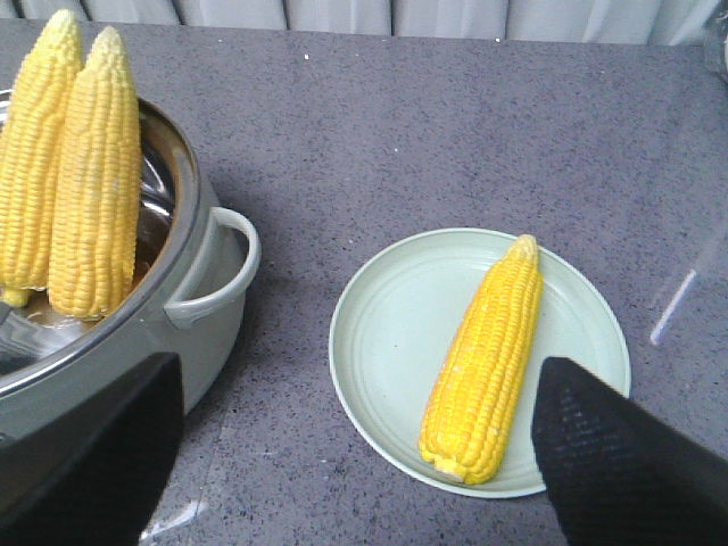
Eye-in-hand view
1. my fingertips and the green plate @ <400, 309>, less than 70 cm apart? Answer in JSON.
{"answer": true}
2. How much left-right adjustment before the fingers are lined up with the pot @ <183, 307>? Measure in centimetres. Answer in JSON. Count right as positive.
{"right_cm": -9.4}
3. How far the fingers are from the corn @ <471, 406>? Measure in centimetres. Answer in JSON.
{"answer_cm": 22.7}
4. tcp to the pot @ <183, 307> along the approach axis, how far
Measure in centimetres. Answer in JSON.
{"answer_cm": 16.2}
